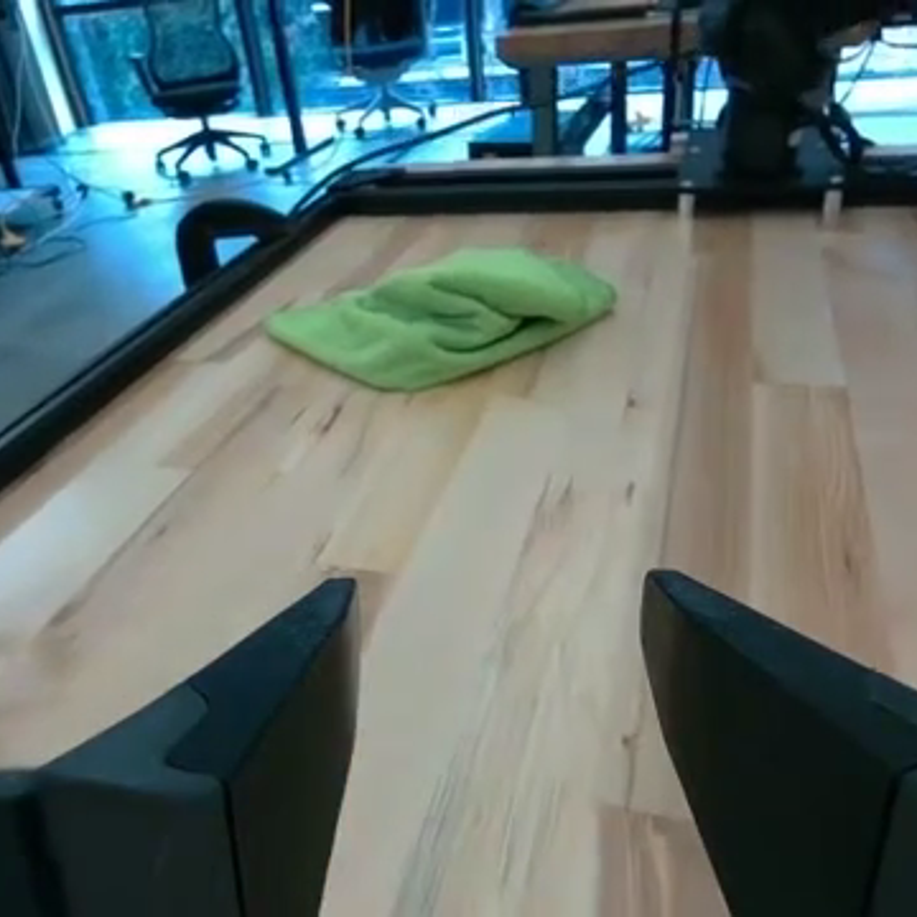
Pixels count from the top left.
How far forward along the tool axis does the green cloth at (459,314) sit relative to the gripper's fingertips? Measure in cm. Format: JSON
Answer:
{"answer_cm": 36.0}
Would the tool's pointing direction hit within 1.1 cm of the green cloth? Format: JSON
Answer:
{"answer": false}
